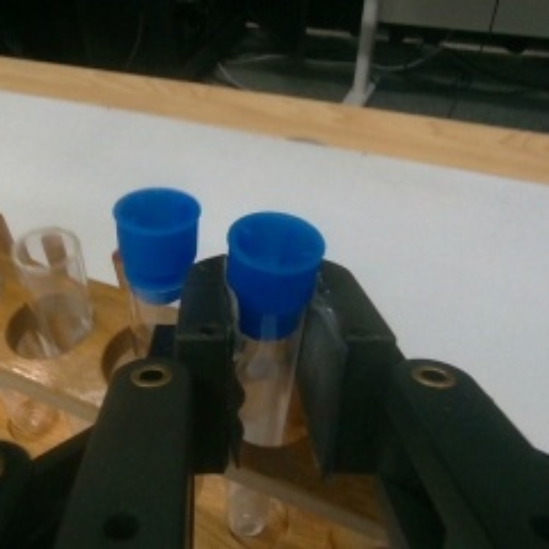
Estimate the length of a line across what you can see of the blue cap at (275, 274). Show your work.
Real size ≈ 2.0 cm
Endpoints: (275, 213), (275, 337)
Size in pixels = 337 − 213 = 124 px
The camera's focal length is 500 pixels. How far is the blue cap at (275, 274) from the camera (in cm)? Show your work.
Depth = focal length × real size / size in pixels = 500 × 2.0 / 124 = 8.1 cm
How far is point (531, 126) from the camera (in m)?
1.469
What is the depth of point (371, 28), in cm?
147.0
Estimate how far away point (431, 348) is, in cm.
21.6
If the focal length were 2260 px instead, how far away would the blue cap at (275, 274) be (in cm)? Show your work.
Depth = focal length × real size / size in pixels = 2260 × 2.0 / 124 = 36.5 cm
